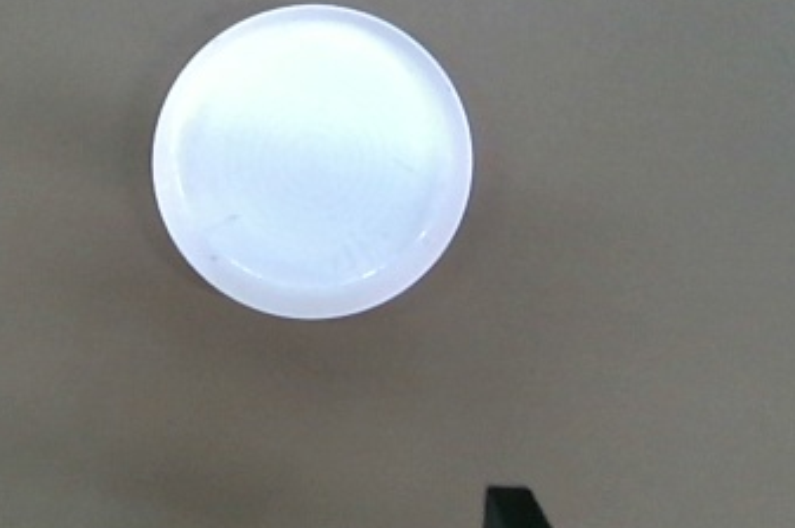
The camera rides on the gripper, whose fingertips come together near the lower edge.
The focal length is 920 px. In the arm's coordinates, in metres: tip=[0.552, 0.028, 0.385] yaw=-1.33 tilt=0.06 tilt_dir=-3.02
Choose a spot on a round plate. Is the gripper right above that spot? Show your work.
Round plate: pixel (314, 161)
Where the gripper would land: (265, 164)
Gap right in the image ≈ 0.029 m
Gap up in the image ≈ 0.002 m
Image right, in the arm's axes = (cos(yaw), sin(yaw)) = (cos(-1.33), sin(-1.33)) = (0.238, -0.971)
Image up, in the arm's axes = (-sin(yaw), cos(yaw)) = (0.971, 0.238)
Move = gap right × image right + gap up × image up = 0.029 × (0.238, -0.971) + 0.002 × (0.971, 0.238) = (0.009, -0.028) m
New position = tip + move = (0.552, 0.028) + (0.009, -0.028) = (0.561, 0.000) m
Distance to move = √(0.009² + (-0.028)²) = 0.029 m
Lined up (within 0.02 m)? 0.029 ≥ 0.02, so no
